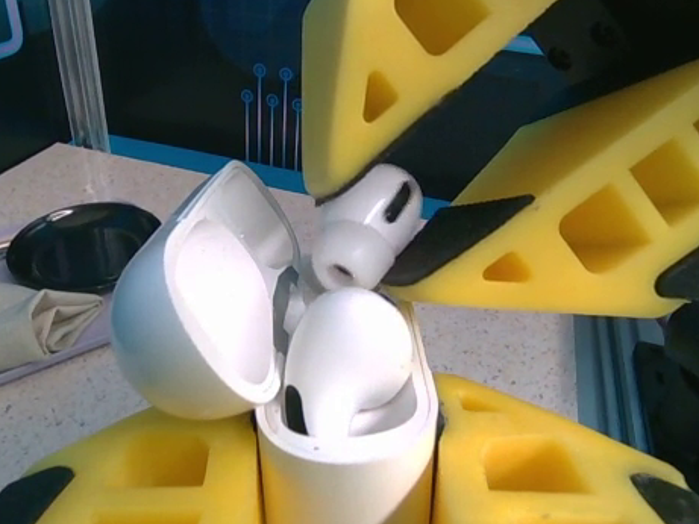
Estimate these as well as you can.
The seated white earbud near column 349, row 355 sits 7.4 centimetres from the camera.
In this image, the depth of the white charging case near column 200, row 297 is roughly 7.1 centimetres.
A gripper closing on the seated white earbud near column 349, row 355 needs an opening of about 1.6 centimetres.
